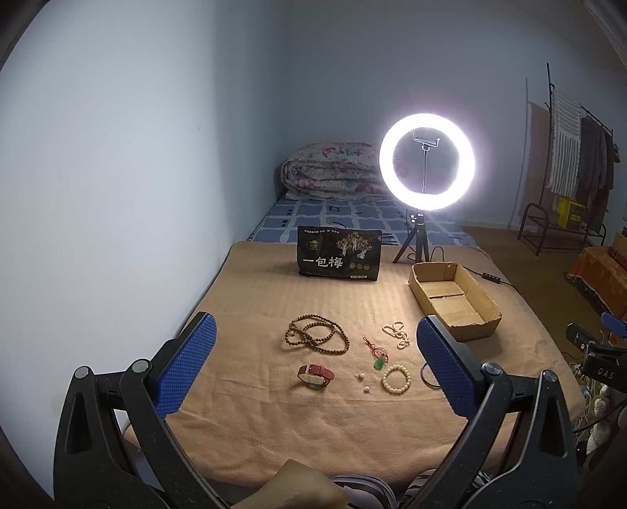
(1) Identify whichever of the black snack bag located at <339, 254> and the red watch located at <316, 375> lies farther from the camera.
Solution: The black snack bag is further away.
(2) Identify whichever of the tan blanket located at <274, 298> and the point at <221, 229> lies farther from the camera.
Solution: The point at <221, 229> is further away.
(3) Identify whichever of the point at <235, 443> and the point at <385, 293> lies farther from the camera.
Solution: The point at <385, 293> is further away.
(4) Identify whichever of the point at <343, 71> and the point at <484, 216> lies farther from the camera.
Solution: The point at <484, 216> is further away.
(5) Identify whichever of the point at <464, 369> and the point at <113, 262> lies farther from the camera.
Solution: The point at <113, 262> is further away.
